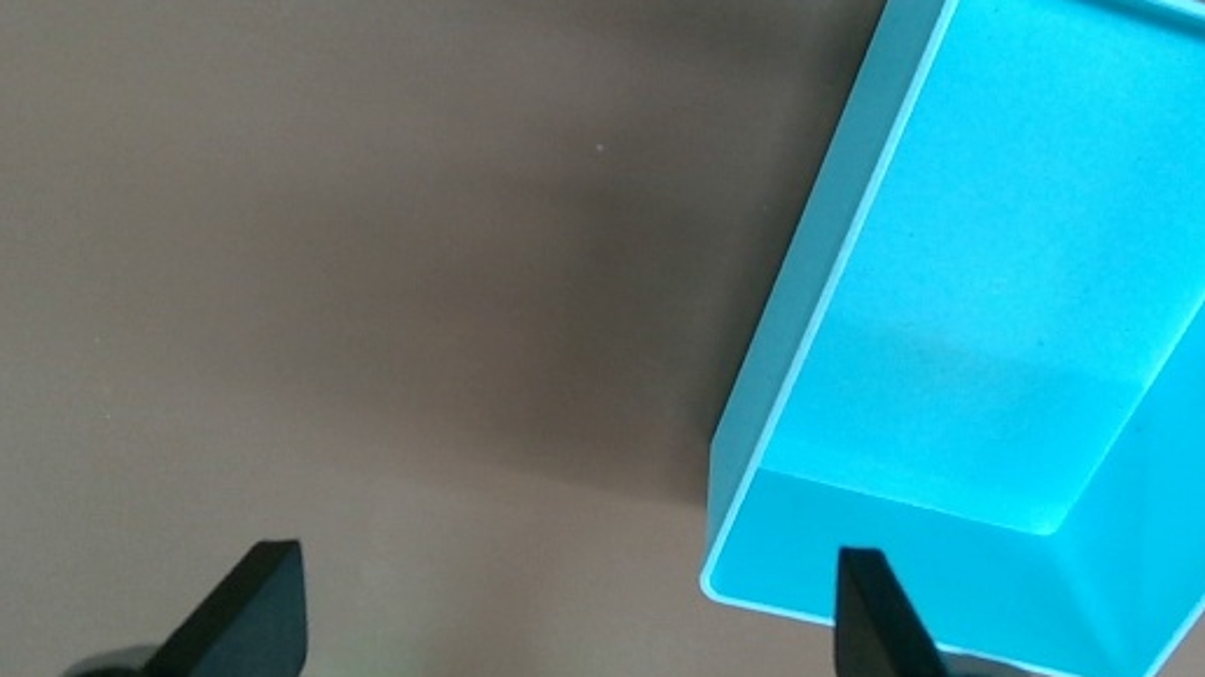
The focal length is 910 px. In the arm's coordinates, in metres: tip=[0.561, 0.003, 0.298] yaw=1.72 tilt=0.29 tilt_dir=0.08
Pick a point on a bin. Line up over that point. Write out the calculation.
Bin: pixel (1054, 311)
Spot straight below the gripper: (620, 123)
Offset right in the image: about 0.228 m
Offset up in the image: about -0.104 m
Image right, in the arm's axes = (cos(yaw), sin(yaw)) = (cos(1.72), sin(1.72)) = (-0.149, 0.989)
Image up, in the arm's axes = (-sin(yaw), cos(yaw)) = (-0.989, -0.149)
Move = offset right * image right + offset up * image up = 0.228 * (-0.149, 0.989) + (-0.104) * (-0.989, -0.149) = (0.069, 0.241) m
Target = tip + move = (0.561, 0.003) + (0.069, 0.241) = (0.630, 0.244) m
Length of the move = sqrt(0.069^2 + 0.241^2) = 0.251 m
Lined up before moving (within 0.02 m)? 0.251 >= 0.02, so no
